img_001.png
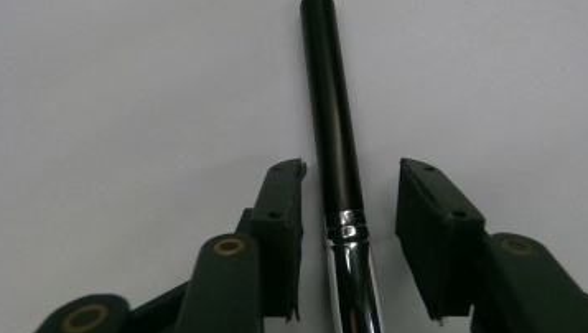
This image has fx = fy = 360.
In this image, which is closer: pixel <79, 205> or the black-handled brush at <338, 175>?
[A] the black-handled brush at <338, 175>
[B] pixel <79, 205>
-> A
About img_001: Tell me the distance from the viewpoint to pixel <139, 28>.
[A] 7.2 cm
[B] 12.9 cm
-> B
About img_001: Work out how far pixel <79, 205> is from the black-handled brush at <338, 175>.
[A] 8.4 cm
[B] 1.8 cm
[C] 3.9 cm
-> A
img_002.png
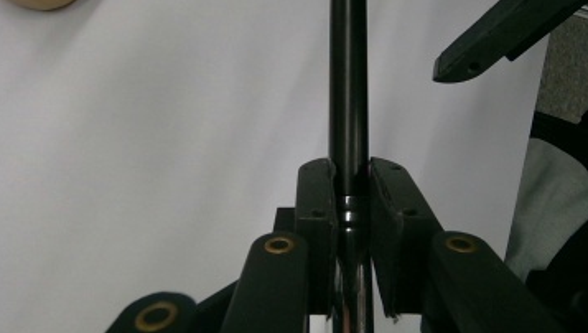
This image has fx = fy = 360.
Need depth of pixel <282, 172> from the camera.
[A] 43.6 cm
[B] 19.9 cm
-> B
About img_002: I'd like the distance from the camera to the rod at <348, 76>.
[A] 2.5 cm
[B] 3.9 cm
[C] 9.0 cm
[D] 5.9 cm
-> C
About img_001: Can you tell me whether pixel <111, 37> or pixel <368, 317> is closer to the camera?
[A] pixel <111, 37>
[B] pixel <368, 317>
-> B
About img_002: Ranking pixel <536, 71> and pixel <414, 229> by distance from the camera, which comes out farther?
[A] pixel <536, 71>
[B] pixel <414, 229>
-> A
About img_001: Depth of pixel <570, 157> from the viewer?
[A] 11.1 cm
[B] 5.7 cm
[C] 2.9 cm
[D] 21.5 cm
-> A
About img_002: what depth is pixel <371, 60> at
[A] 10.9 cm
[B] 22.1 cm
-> B
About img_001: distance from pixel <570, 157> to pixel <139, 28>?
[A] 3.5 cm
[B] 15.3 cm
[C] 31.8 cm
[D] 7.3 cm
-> B
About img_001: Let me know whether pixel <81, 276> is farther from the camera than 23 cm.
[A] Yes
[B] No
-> B
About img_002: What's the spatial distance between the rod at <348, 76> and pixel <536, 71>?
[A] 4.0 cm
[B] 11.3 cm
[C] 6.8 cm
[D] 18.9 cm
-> D
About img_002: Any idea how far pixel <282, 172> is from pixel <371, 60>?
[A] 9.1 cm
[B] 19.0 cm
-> A
